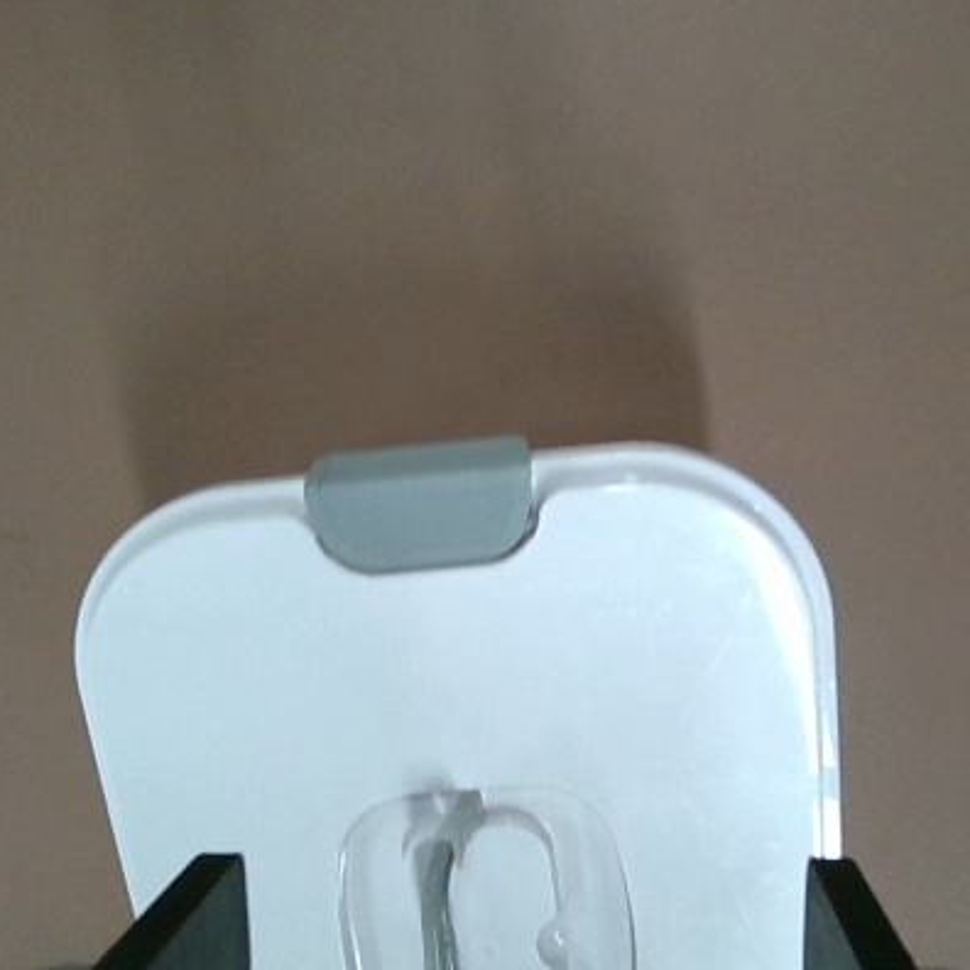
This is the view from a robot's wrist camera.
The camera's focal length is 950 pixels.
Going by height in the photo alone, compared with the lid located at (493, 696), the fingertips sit lower.
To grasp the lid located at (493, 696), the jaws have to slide left.
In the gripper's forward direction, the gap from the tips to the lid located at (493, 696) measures 13 cm.
